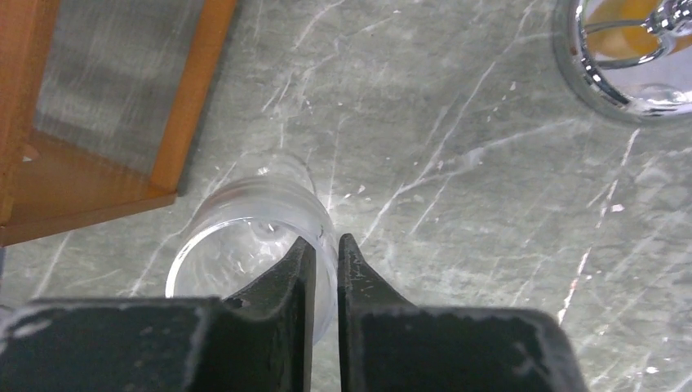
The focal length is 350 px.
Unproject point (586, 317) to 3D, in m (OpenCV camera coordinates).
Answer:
(0.201, 0.099, 0.290)

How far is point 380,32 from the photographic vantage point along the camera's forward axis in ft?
0.912

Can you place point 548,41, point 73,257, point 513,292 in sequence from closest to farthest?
point 548,41 < point 513,292 < point 73,257

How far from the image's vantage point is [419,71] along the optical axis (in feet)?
0.915

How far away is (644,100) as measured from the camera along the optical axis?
25.3cm

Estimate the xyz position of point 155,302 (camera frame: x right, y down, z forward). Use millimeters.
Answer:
(-19, 10, 35)

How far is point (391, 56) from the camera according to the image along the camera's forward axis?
0.917 feet

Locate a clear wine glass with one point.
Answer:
(245,237)

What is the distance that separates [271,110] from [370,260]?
0.496 feet

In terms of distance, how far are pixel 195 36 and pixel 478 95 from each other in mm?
226

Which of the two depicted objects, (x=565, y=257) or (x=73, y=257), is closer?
(x=565, y=257)

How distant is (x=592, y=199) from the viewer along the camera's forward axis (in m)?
0.279

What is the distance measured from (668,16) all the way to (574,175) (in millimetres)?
120

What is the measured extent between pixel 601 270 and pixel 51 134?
19.04 inches

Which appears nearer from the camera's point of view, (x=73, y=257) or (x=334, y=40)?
(x=334, y=40)

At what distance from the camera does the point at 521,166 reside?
0.921 feet

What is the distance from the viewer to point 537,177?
0.281m

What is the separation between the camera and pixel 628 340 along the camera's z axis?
0.950ft
